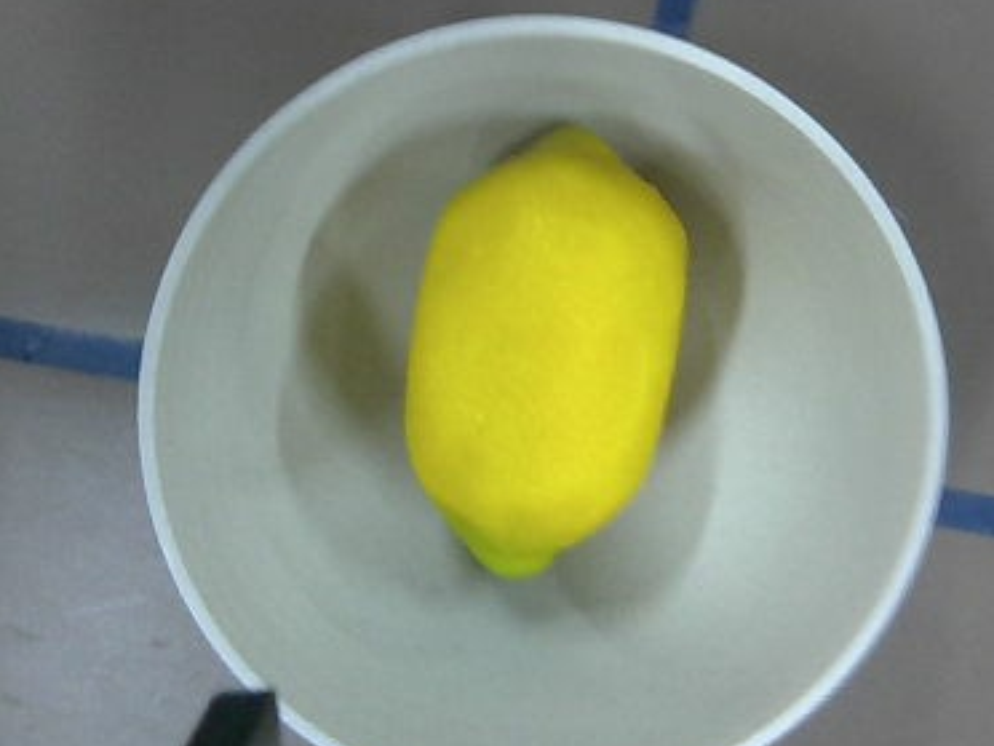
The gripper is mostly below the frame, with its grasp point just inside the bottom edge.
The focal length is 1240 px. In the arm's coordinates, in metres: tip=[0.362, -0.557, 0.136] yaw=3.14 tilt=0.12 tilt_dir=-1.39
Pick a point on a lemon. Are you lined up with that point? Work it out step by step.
Lemon: pixel (549, 303)
Going straight down, the gripper lands at: (624, 511)
Error right in the picture: about -0.015 m
Error up in the picture: about 0.051 m
Picture right, in the arm's axes = (cos(yaw), sin(yaw)) = (cos(3.14), sin(3.14)) = (-1.000, 0.002)
Picture up, in the arm's axes = (-sin(yaw), cos(yaw)) = (-0.002, -1.000)
Move = error right * picture right + error up * picture up = -0.015 * (-1.000, 0.002) + 0.051 * (-0.002, -1.000) = (0.015, -0.051) m
Goal = tip + move = (0.362, -0.557) + (0.015, -0.051) = (0.377, -0.608) m
Length of the move = sqrt(0.015^2 + (-0.051)^2) = 0.053 m
Lined up (within 0.02 m)? 0.053 >= 0.02, so no
